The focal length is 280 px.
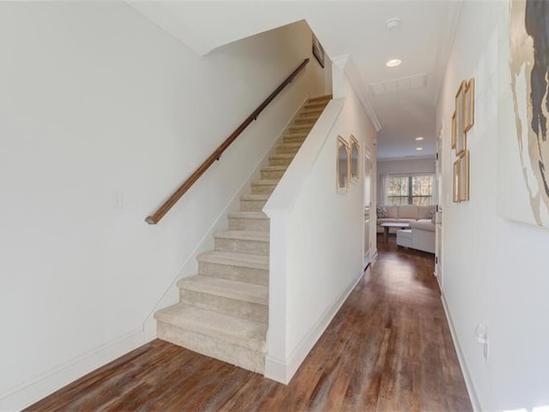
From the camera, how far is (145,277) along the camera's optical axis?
2.12 metres

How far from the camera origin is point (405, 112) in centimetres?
462

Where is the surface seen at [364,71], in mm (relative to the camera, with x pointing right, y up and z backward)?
(976, 1467, -3123)

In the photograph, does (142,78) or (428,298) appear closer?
(142,78)

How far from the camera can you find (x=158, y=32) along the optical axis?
2.21 metres

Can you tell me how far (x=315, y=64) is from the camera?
19.5 ft

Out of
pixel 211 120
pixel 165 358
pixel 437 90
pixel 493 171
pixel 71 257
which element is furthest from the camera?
pixel 437 90

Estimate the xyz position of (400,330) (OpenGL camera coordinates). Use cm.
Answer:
(107, -106, -247)

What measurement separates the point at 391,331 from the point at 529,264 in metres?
1.80

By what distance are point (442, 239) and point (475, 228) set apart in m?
1.84

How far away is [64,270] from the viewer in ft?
5.30

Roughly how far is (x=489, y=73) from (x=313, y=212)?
1268 mm

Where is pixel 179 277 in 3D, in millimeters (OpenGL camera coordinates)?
(-834, -618, -2438)

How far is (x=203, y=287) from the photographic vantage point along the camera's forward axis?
2309 mm

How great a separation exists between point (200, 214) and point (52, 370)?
1526 mm

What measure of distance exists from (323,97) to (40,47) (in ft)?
14.9

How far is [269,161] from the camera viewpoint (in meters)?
3.90

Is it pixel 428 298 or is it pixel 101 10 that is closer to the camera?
pixel 101 10

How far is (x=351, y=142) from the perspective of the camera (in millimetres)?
3415

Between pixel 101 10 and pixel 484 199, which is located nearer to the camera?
pixel 484 199

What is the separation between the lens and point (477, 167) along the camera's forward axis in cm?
157

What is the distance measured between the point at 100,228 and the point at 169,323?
887 millimetres

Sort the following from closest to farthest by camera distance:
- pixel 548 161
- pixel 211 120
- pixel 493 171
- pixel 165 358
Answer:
1. pixel 548 161
2. pixel 493 171
3. pixel 165 358
4. pixel 211 120
